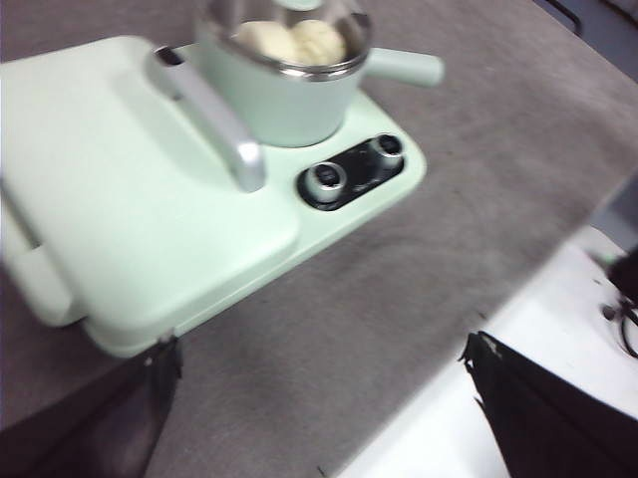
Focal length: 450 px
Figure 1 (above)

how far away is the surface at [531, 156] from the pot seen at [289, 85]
0.396 m
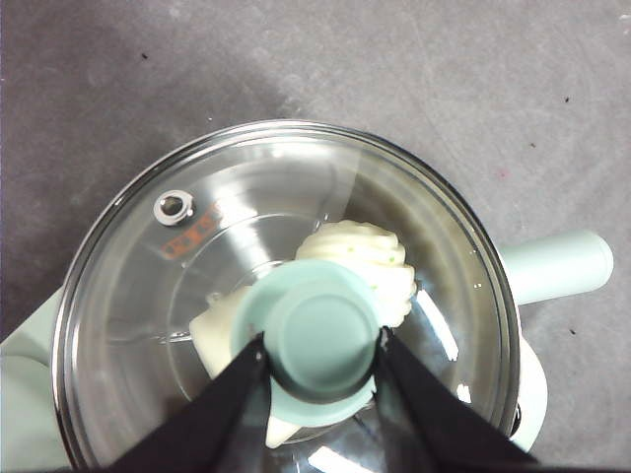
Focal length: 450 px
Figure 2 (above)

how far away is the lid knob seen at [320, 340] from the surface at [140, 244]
0.085 m
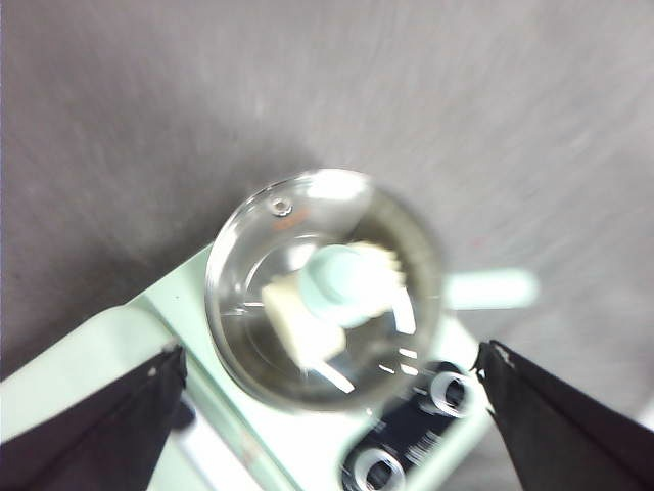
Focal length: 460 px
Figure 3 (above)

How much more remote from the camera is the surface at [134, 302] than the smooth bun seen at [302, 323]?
0.052 m
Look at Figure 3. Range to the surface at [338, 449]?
0.344 m
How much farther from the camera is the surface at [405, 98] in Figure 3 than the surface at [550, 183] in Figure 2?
0.149 m
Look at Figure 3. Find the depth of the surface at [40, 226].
0.393 m
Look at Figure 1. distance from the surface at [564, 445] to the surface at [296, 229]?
0.277 m
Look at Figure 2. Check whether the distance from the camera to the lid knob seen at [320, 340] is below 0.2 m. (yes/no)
yes
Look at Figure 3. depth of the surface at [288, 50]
0.487 m
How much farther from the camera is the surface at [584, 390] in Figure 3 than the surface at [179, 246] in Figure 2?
0.294 m
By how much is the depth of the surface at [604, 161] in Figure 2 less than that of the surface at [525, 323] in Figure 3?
0.102 m
